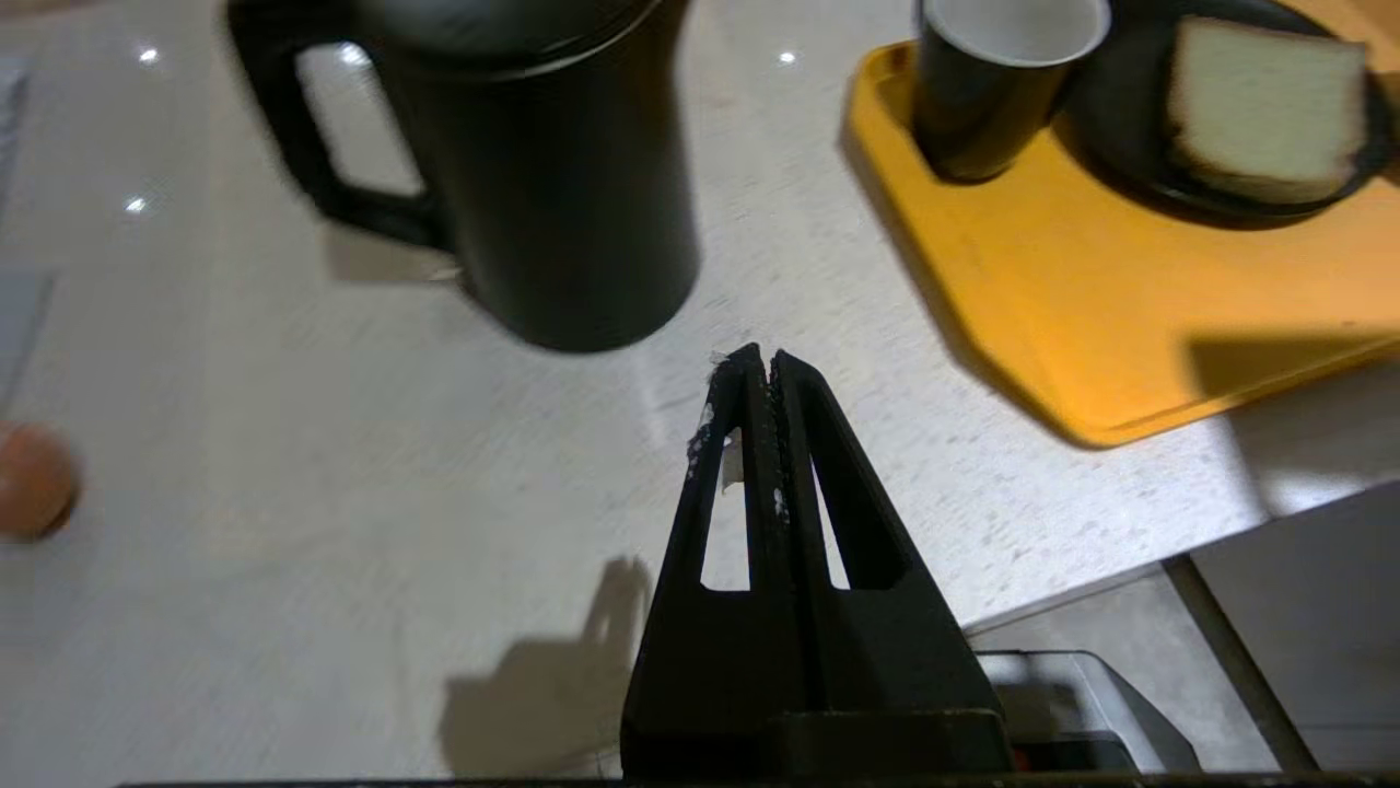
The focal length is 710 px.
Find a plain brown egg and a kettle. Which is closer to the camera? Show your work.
Plain brown egg: at (32, 478), depth ≈ 32.4 cm
Kettle: at (548, 163), depth ≈ 26.6 cm
Depths: 26.6 < 32.4
Closer to the camera: kettle
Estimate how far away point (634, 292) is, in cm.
35.3
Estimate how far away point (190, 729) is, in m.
0.306
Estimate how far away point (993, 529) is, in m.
0.341
